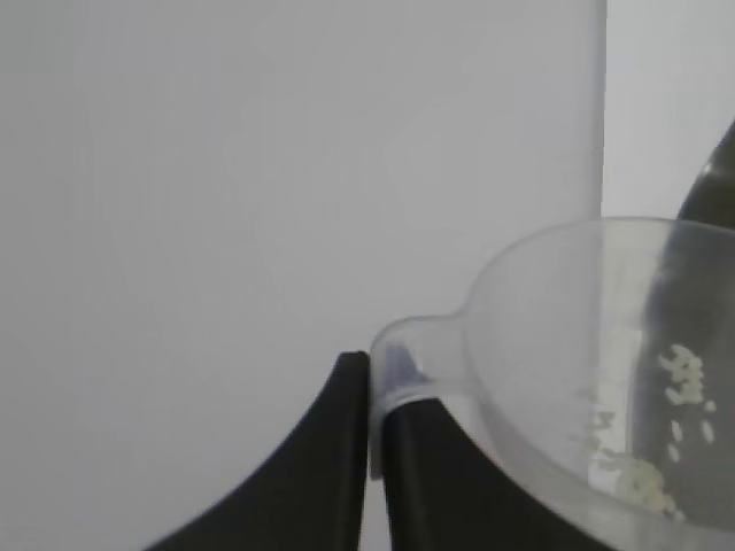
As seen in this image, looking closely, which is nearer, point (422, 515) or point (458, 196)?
point (422, 515)

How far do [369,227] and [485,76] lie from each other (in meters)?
0.178

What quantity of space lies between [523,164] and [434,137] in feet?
0.276

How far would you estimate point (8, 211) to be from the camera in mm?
478

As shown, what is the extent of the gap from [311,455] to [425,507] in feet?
0.065

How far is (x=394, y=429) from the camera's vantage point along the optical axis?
0.299 feet

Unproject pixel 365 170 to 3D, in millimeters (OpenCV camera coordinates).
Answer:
(-8, -78, 515)

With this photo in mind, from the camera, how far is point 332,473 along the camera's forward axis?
77 millimetres

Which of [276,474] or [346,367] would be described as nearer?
[276,474]

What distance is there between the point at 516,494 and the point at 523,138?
500mm

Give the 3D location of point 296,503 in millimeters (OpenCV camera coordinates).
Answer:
(-9, 29, 70)

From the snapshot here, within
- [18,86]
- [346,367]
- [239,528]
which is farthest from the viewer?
[18,86]

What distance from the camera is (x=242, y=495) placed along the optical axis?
7.2 cm

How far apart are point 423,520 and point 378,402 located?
4.0 cm

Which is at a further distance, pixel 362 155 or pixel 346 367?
pixel 362 155

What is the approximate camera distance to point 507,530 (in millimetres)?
64

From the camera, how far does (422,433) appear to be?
0.088 meters

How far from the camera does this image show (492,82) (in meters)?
0.543

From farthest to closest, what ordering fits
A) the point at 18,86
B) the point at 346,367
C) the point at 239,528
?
1. the point at 18,86
2. the point at 346,367
3. the point at 239,528

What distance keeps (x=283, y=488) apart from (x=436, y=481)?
19mm

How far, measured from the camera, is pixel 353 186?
0.512m

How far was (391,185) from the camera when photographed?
51.5 centimetres

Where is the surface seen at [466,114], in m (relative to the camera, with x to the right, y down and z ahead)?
(0.083, -0.131, 0.535)
